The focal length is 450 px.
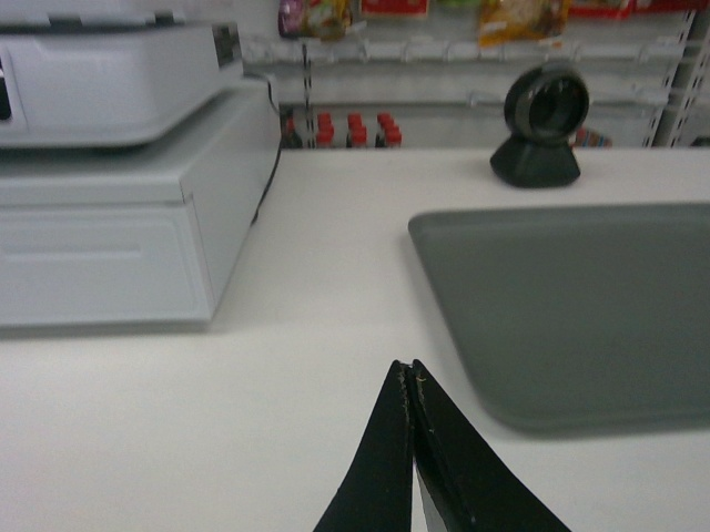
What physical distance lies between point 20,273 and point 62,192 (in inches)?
2.56

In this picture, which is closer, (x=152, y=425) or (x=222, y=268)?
(x=152, y=425)

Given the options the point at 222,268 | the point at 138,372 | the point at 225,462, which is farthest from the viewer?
the point at 222,268

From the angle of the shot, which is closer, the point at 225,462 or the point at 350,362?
the point at 225,462

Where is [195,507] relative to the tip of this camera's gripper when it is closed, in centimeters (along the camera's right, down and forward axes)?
(-8.4, 8.5, 10.2)

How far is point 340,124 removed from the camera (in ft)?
3.589

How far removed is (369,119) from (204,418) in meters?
1.017

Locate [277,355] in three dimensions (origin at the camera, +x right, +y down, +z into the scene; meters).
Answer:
(-0.053, 0.054, 0.290)

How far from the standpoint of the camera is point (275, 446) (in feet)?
0.752

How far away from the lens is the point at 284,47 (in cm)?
104.4

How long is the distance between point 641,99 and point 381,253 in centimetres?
108.0

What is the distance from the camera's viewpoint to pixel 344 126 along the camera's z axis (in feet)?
3.500

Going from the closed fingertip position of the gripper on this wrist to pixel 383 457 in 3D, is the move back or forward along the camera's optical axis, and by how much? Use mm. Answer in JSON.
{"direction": "back", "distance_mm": 30}

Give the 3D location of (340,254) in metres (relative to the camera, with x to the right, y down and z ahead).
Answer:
(-0.019, -0.016, 0.407)

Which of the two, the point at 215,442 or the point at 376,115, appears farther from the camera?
the point at 376,115

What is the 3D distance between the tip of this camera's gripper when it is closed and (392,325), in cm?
21.7

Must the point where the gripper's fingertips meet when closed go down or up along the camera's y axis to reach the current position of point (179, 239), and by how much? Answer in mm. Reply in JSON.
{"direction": "up", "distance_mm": 42}

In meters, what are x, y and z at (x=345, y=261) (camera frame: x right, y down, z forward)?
(-0.013, -0.010, 0.397)

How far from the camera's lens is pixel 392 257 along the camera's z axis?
15.85 inches

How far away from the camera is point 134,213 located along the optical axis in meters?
0.256

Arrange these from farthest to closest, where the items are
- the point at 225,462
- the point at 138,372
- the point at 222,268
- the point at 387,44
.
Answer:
the point at 387,44, the point at 222,268, the point at 138,372, the point at 225,462

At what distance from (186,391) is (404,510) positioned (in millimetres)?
232

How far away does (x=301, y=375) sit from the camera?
0.274 metres

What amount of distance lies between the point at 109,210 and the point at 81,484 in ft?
0.474

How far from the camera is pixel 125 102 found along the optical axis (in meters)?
0.236

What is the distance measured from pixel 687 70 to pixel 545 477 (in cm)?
131.1

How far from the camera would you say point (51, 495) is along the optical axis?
8.17 inches
